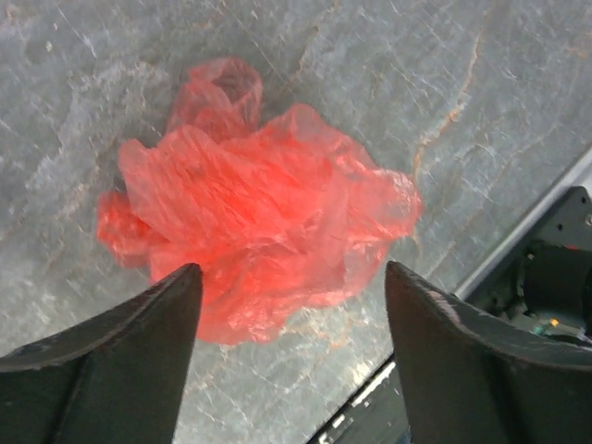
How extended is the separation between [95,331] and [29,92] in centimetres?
18.7

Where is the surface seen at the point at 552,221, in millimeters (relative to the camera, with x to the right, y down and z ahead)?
(233, 0, 359)

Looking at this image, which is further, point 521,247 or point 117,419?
point 521,247

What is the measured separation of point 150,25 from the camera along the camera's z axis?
23.3 cm

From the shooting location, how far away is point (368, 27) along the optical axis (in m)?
0.287

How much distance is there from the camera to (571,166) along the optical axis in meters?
0.378

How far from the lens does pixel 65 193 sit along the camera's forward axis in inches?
8.73

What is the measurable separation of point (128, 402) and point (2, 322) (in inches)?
7.05

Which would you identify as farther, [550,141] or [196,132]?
[550,141]

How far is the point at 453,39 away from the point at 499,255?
0.185 metres

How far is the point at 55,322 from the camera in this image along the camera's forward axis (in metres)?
0.223

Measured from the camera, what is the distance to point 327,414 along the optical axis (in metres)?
0.293

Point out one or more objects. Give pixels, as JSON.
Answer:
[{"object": "bag", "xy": [259, 240]}]

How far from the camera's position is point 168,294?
11.2 centimetres

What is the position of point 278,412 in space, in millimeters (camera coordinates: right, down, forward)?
(-12, 133, 278)

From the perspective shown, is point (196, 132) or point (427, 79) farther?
point (427, 79)

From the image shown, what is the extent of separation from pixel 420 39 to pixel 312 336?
237 mm

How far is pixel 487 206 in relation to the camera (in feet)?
1.116
